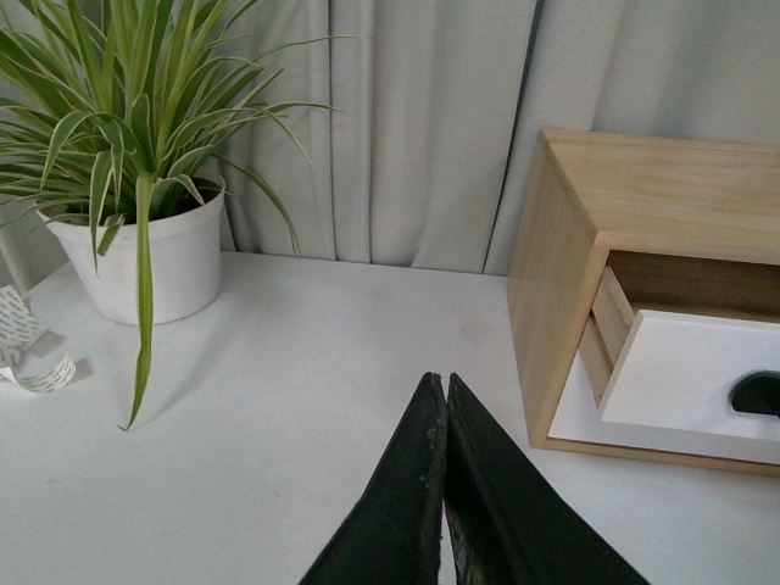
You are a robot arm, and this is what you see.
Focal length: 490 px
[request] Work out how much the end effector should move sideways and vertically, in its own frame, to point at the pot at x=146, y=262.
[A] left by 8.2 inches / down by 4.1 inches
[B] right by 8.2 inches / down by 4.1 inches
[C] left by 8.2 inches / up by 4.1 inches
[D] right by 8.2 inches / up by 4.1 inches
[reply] [A] left by 8.2 inches / down by 4.1 inches
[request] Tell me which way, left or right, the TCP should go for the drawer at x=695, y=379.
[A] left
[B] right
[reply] [B] right
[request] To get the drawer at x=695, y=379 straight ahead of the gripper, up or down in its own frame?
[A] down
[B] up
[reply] [A] down
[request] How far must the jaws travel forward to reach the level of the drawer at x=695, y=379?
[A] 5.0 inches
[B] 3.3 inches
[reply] [A] 5.0 inches
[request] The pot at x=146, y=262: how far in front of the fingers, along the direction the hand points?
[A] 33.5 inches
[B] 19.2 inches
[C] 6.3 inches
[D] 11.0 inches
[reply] [D] 11.0 inches
